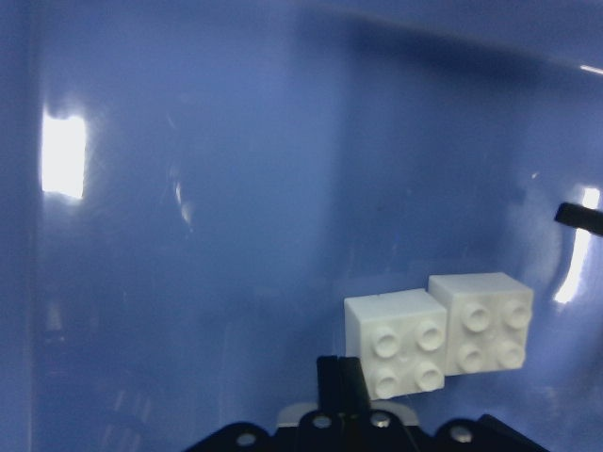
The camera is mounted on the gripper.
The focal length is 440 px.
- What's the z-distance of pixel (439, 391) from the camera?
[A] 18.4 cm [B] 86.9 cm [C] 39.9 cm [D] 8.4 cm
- [A] 18.4 cm
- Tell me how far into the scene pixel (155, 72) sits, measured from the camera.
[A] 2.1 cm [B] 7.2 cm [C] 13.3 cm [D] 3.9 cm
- [C] 13.3 cm
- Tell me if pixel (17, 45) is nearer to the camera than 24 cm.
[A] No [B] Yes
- [B] Yes
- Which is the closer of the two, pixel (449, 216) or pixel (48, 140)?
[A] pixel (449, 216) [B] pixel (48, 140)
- [B] pixel (48, 140)
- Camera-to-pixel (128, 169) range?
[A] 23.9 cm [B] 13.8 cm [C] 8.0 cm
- [B] 13.8 cm
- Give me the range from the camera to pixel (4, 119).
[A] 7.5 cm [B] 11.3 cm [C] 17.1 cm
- [B] 11.3 cm
